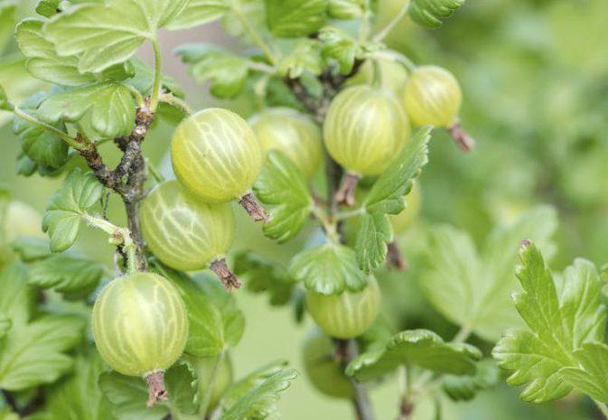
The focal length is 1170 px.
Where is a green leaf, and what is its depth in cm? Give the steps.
Position in the image: (550, 325)
Endpoints: (532, 401), (575, 260)
Apparent span = √((575 − 532)² + (401 − 260)²) = 147 px
Actual span ≈ 2.9 cm
Distance = focal length × actual span / apparent span = 1170 × 2.9 / 147 = 23.1 cm
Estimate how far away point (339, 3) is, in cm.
25.8
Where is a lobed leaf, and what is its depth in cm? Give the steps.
Position in the image: (415, 355)
Endpoints: (348, 366), (480, 351)
Apparent span = √((480 − 348)² + (366 − 351)²) = 133 px
Actual span ≈ 2.8 cm
Distance = focal length × actual span / apparent span = 1170 × 2.8 / 133 = 24.6 cm
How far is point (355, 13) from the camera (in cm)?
25.7
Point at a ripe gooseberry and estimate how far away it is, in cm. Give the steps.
Position in the image: (141, 328)
Endpoints: (131, 274), (154, 403)
Apparent span = √((154 − 131)² + (403 − 274)²) = 131 px
Actual span ≈ 2.4 cm
Distance = focal length × actual span / apparent span = 1170 × 2.4 / 131 = 21.4 cm
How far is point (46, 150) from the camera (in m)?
0.238
